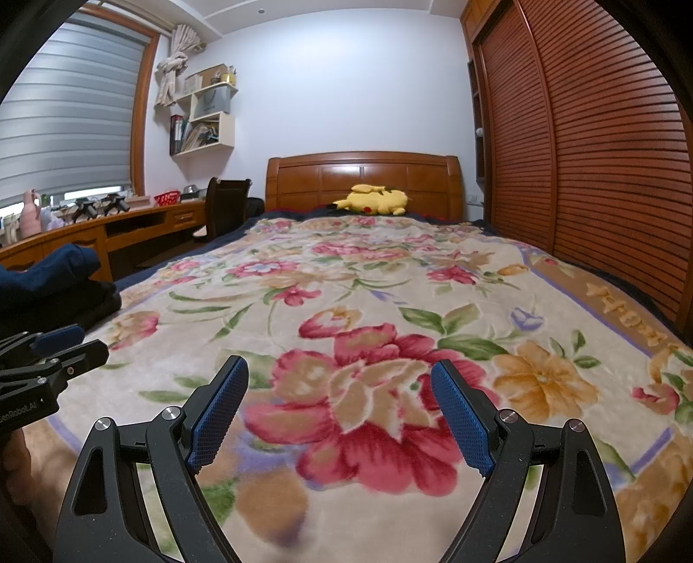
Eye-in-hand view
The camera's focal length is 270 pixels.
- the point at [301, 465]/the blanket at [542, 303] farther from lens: the blanket at [542, 303]
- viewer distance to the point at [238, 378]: 0.096 m
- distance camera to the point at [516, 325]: 0.368 m
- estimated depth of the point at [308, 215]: 1.681 m
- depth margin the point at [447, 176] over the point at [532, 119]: 0.933 m
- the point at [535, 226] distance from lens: 0.927 m
